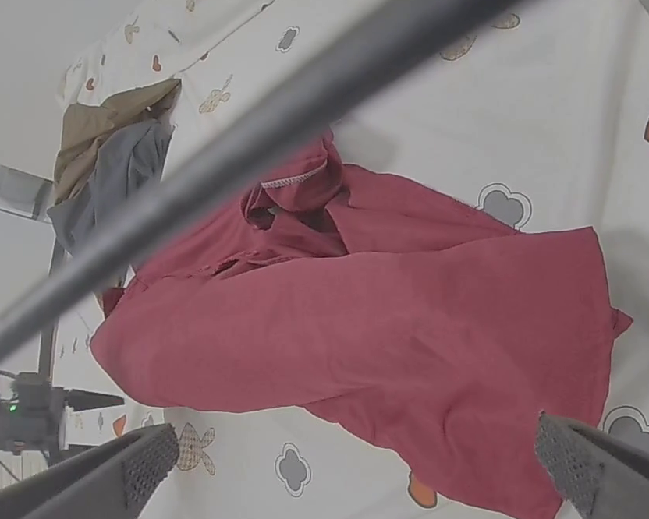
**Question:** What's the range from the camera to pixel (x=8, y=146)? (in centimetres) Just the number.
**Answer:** 185.9

